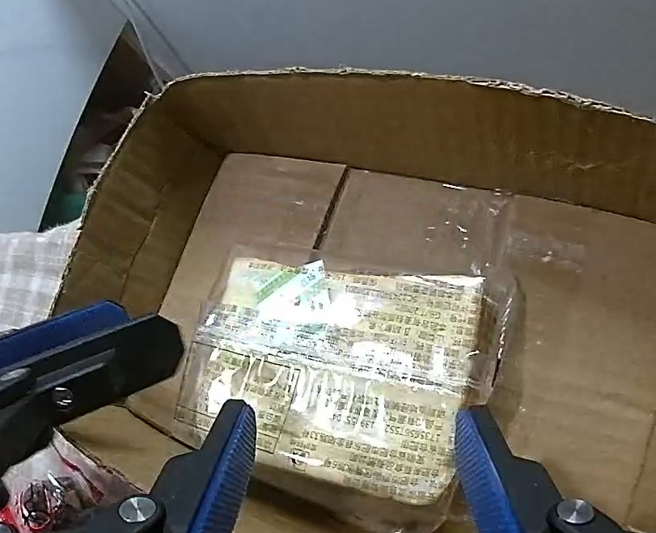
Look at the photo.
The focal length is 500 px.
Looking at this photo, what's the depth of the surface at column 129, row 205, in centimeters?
23.5
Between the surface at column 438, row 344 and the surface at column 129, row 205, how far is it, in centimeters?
16.5
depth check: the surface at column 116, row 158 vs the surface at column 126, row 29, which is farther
surface at column 126, row 29
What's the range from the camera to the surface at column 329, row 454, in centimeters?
15.9
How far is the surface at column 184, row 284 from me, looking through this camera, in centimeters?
25.6
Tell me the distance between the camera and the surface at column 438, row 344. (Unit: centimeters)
16.0
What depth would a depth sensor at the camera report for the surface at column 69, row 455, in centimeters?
25.4
